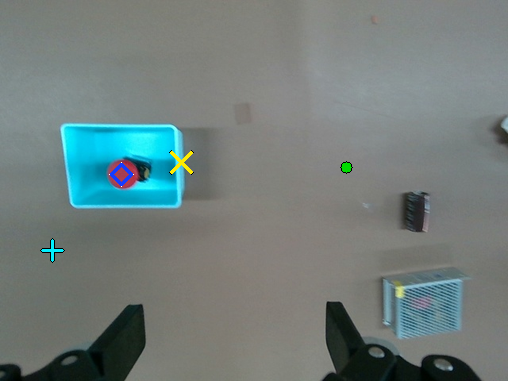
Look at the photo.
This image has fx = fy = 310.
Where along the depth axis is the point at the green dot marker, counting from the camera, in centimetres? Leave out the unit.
48.2
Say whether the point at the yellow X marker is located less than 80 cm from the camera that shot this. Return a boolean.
True
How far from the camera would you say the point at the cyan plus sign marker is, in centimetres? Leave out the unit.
48.2
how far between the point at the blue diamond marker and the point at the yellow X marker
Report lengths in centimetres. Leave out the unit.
8.0
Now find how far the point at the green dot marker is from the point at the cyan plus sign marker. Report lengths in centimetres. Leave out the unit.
48.1
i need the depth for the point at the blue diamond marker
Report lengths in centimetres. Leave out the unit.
38.5
